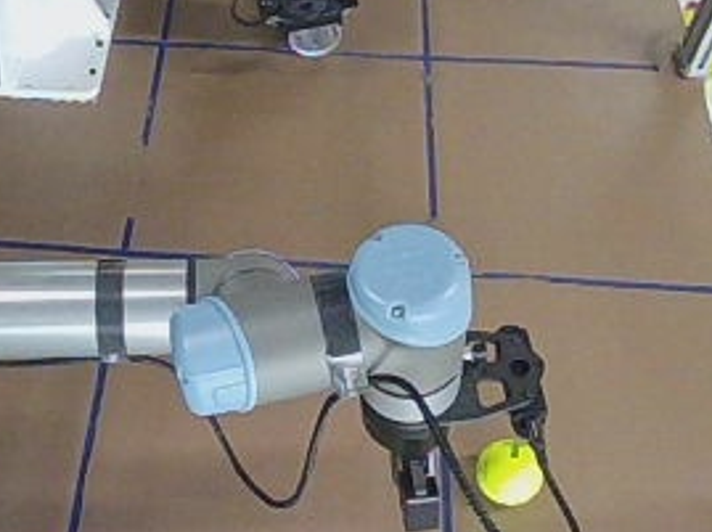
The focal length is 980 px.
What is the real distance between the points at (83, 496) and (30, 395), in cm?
14.5
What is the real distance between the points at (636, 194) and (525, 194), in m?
0.15
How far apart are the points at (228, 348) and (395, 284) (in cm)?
11.0
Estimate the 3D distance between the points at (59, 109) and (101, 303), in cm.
73.8
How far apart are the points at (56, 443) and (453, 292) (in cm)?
64.0
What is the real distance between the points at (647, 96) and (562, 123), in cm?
14.0
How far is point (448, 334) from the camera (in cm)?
60.9
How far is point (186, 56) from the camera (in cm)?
146.0
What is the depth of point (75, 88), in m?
1.41
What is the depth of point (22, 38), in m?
1.41
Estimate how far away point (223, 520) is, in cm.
104.8
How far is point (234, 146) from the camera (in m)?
1.35
